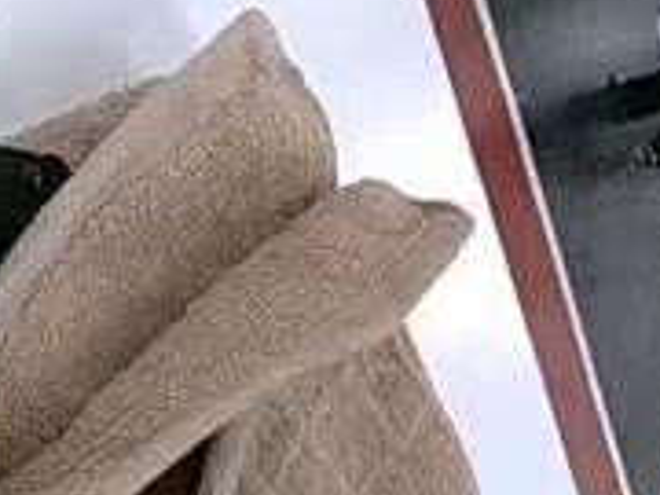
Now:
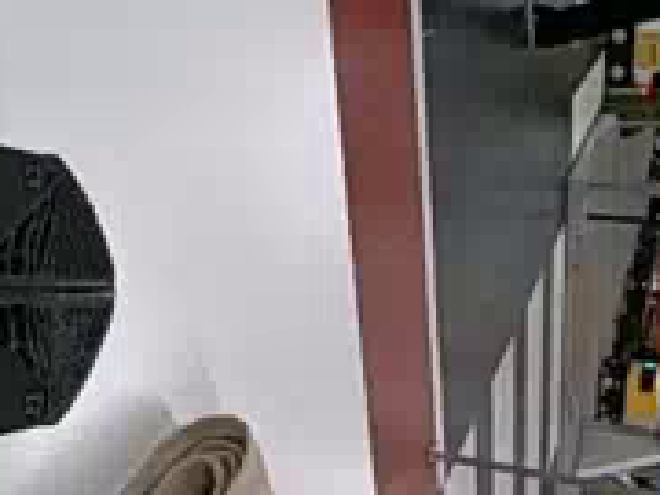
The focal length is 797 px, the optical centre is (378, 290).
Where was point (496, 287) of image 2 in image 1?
[653, 343]
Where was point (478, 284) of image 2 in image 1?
[633, 342]
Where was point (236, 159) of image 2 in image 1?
[324, 30]
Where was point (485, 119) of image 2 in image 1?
[599, 174]
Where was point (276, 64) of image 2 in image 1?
out of view
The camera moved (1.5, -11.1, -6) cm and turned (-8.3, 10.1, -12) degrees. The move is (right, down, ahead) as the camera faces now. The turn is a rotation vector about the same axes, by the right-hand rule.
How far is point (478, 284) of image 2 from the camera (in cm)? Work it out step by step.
Match in image 1: (633, 342)
Lens distortion: small
Without the rotation = (633, 342) rotated by (8.3, -10.1, 12) degrees = (481, 263)
Disparity in y = 263 - 284 = -21 px
Pixels from centre = 263 - 290 = -27 px
Depth = (focal length × move down - pixels from centre × move ahead) / disparity = (797 × (-11.1) - (-27) × (-6)) / (-21) = (-8846.7 - 162) / (-21) = -9008.7 / (-21) = 429.0 cm
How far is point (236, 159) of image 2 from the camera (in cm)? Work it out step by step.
Match in image 1: (324, 30)
Lens distortion: small
Without the rotation = (324, 30) rotated by (8.3, -10.1, 12) degrees = (246, -134)
Disparity in y = -134 - 159 = -293 px
Pixels from centre = -134 - 290 = -424 px
Depth = (focal length × move down - pixels from centre × move ahead) / disparity = (797 × (-11.1) - (-424) × (-6)) / (-293) = (-8846.7 - 2544) / (-293) = -11390.7 / (-293) = 38.9 cm
